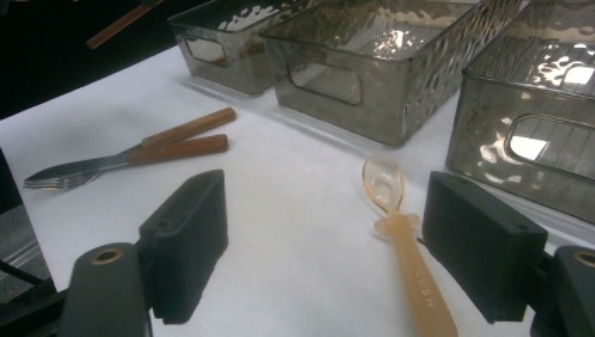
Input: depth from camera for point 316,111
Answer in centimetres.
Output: 29.4
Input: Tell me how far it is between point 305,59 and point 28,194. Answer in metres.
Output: 0.295
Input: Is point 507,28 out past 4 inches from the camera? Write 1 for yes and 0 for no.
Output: 1
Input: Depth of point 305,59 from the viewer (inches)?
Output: 10.3
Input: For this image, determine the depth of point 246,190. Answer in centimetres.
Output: 24.8
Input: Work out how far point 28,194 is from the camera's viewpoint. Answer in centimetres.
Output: 29.4
